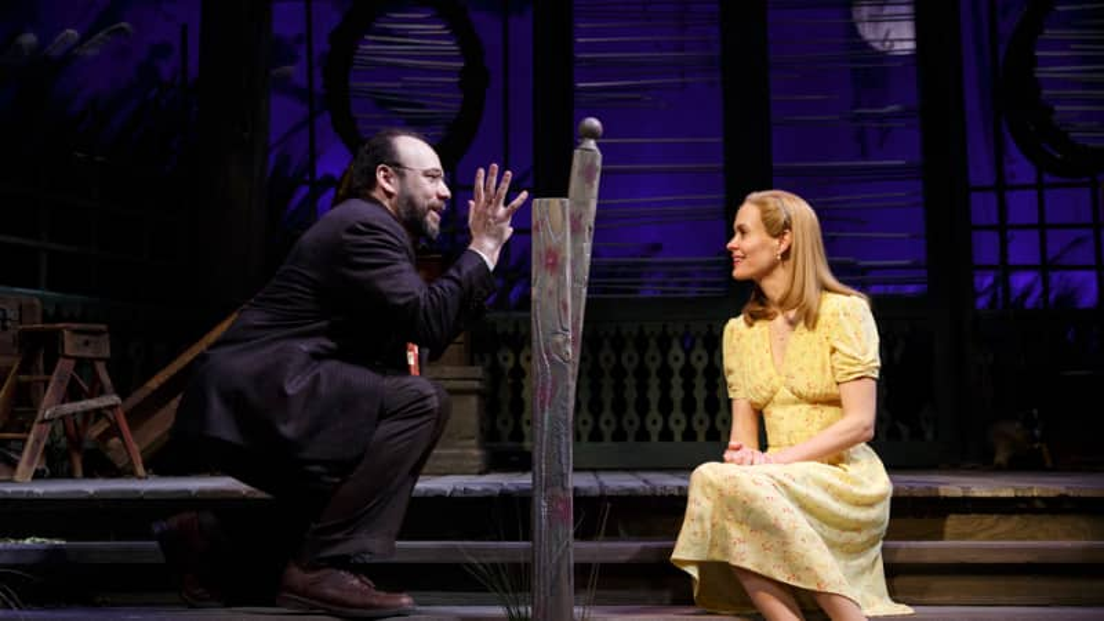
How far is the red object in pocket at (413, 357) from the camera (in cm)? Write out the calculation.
Edge pixels: (412, 342), (414, 375)
Real size ≈ 10.7 cm
Size in pixels = √((414 − 412)² + (375 − 342)²) = 33 px
Focal length ≈ 1140 px
Depth = focal length × real size ÷ size in pixels = 1140 × 10.7 ÷ 33 = 369.6 cm
